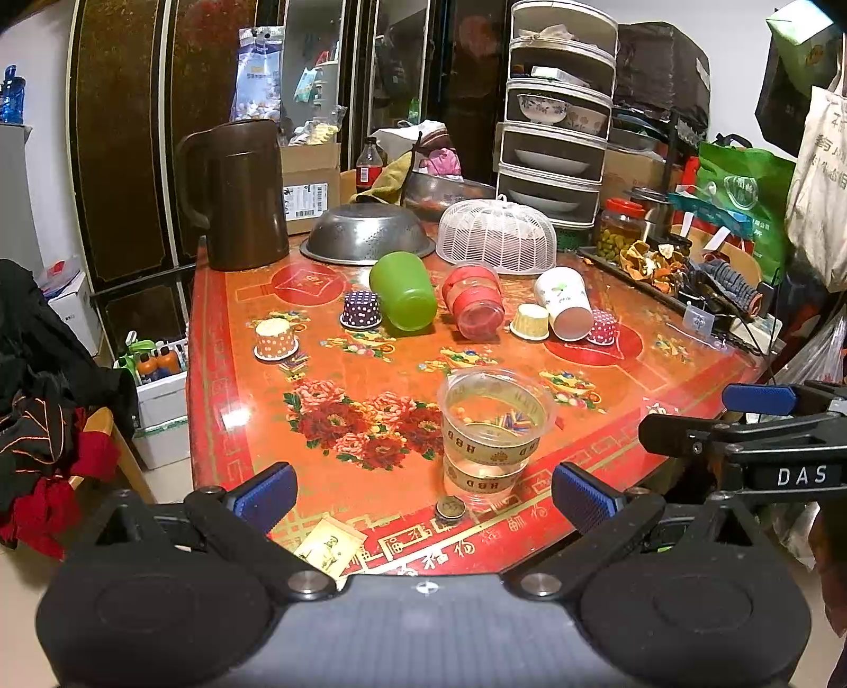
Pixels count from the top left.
Which of the green cup at pixel [403, 299] or the brown jug at pixel [238, 196] would need the larger backdrop to be photographed in full? Answer: The brown jug
If a divider were set up midway between the red cup at pixel [473, 301] and the brown jug at pixel [238, 196], which compartment would the red cup at pixel [473, 301] end up in, from the camera's view: left or right? Answer: Right
Tap the green cup at pixel [403, 299] on its left side, camera view. Does the green cup at pixel [403, 299] end up farther or closer, relative to the white paper cup at pixel [564, 302]? Answer: Closer
If the steel colander at pixel [368, 234] is ranked as less distant from the camera than the green cup at pixel [403, 299], is that ranking correct or wrong? Answer: Wrong
Relative to the brown jug at pixel [238, 196], is steering to the right a move away from or toward it? Answer: Away from
Assuming the white paper cup at pixel [564, 302] and the steel colander at pixel [368, 234] were identical in real size, which would cover more pixels, the white paper cup at pixel [564, 302] or the steel colander at pixel [368, 234]? Answer: The white paper cup
